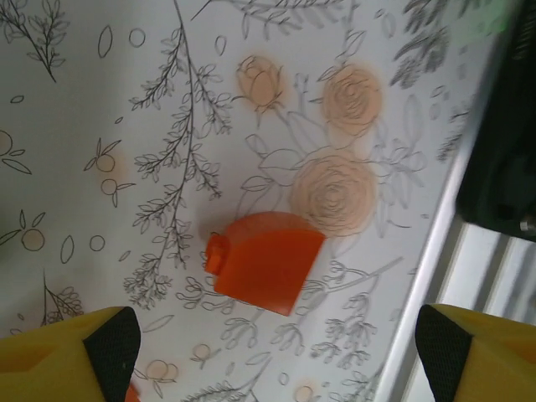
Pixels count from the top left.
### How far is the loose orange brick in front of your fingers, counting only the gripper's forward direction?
About 1.9 cm

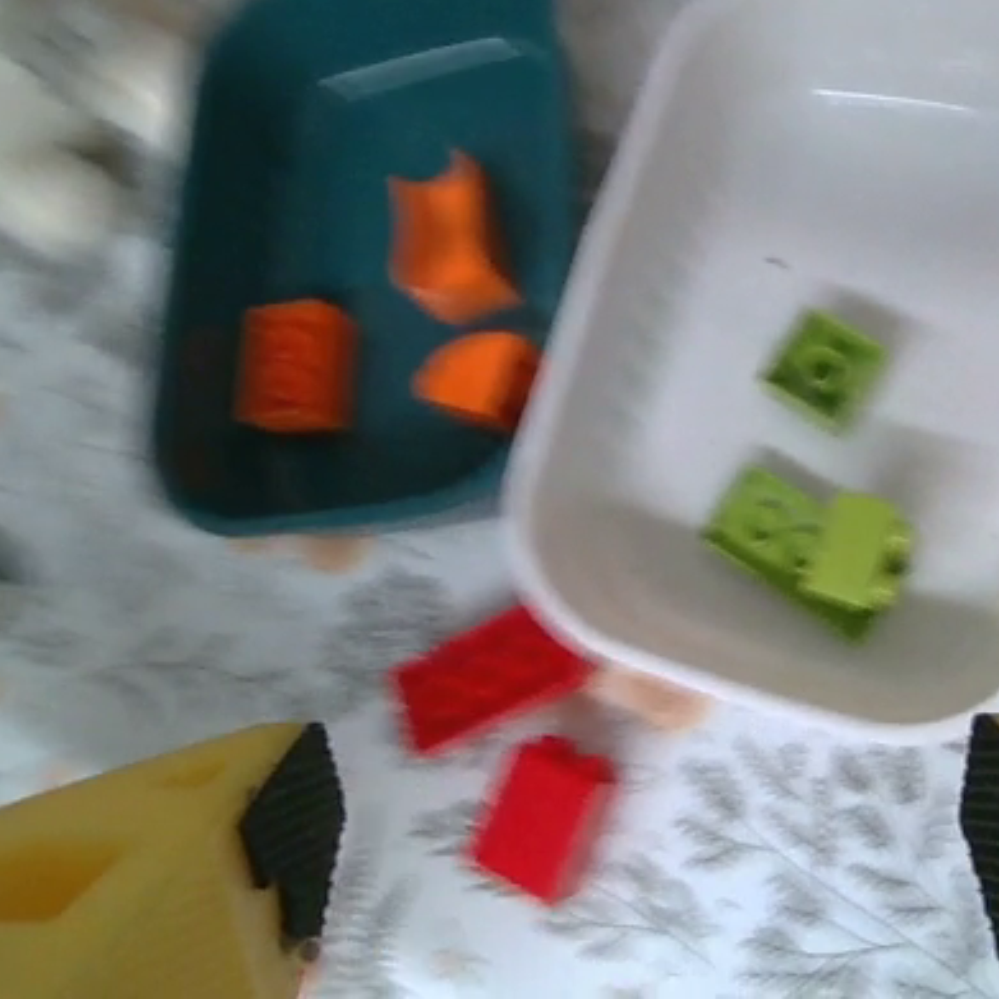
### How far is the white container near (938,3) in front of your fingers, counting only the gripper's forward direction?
About 29.3 cm

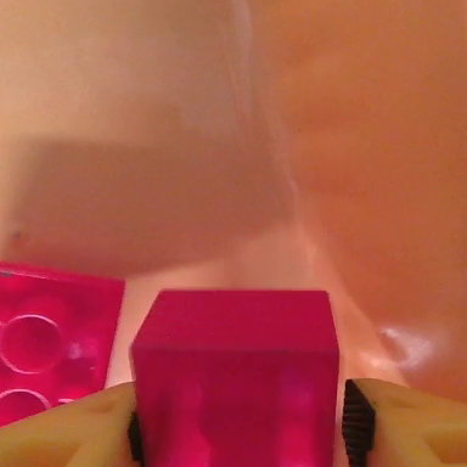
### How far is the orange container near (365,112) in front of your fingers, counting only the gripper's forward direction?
About 2.1 cm

